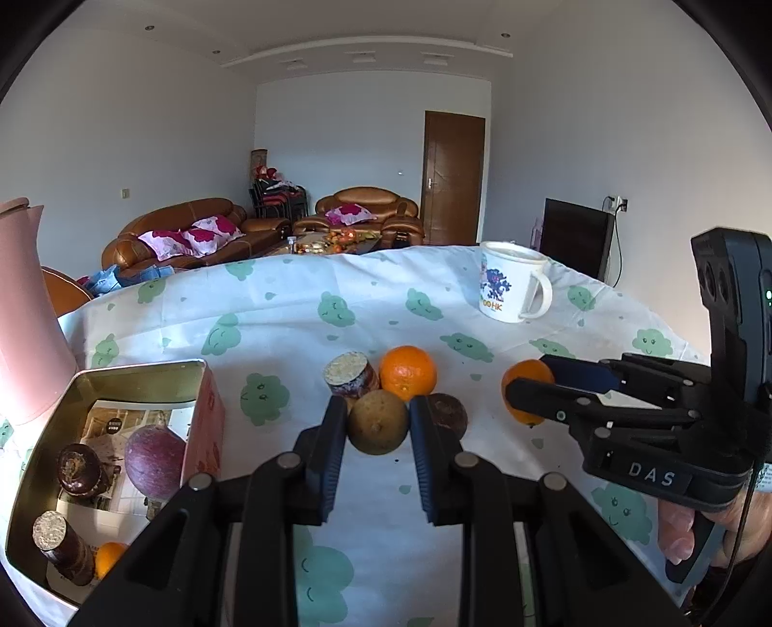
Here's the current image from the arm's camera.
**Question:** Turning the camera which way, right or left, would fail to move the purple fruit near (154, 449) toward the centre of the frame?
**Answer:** right

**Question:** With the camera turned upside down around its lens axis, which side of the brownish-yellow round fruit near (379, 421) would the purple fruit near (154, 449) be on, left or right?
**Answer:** right

